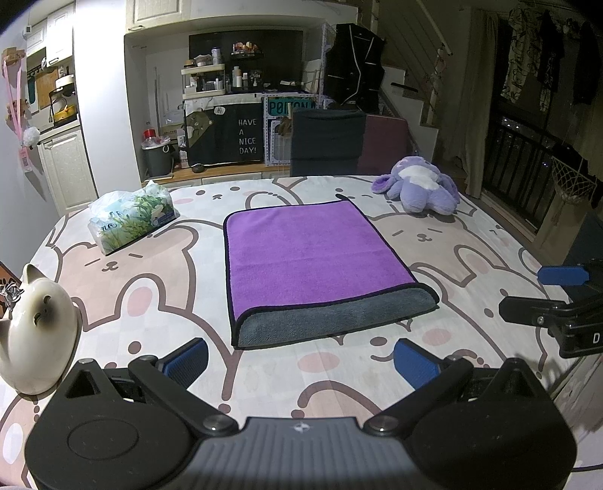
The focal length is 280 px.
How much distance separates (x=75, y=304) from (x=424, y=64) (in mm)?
2656

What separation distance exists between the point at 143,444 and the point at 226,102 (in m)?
2.21

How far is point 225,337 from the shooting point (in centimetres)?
34.1

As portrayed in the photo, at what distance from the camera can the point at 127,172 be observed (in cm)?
179.7

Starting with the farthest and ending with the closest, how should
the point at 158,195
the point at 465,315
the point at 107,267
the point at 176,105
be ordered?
1. the point at 176,105
2. the point at 158,195
3. the point at 107,267
4. the point at 465,315

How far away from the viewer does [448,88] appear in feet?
7.06

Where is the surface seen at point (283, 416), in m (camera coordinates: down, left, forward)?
(0.148, 0.017, 0.268)

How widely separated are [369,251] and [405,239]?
3.97 inches

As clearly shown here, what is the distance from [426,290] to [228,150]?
6.702 ft

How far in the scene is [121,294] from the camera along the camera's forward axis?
0.38 metres

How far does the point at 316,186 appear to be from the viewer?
0.69m

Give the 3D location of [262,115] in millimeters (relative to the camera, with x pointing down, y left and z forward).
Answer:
(-1198, 284, 1868)

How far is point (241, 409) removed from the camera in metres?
0.27

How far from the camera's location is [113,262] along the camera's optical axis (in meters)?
0.44

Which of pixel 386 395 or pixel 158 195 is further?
pixel 158 195

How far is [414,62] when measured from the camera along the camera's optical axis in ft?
5.50

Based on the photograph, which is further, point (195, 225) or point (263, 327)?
point (195, 225)

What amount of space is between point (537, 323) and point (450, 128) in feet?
10.64

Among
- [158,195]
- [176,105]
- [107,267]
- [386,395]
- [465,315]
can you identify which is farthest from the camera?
[176,105]

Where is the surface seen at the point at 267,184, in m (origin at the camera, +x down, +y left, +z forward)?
(-0.227, 0.084, 0.682)

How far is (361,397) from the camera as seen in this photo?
28.7cm

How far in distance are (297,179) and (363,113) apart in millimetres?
798

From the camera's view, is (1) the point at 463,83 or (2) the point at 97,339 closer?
(2) the point at 97,339
